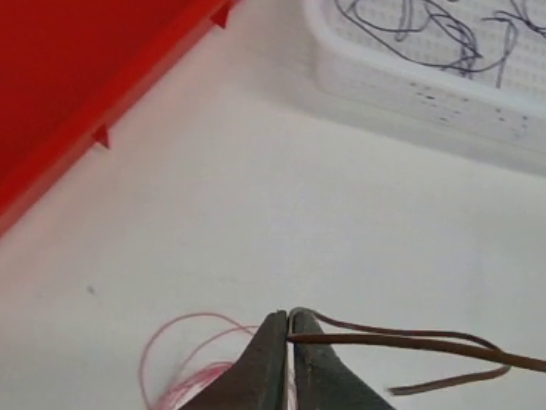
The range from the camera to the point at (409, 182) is 49.3 centimeters.
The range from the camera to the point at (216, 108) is 47.8 centimeters.
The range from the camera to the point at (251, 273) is 43.3 centimeters.
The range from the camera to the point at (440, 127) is 51.5 centimeters.
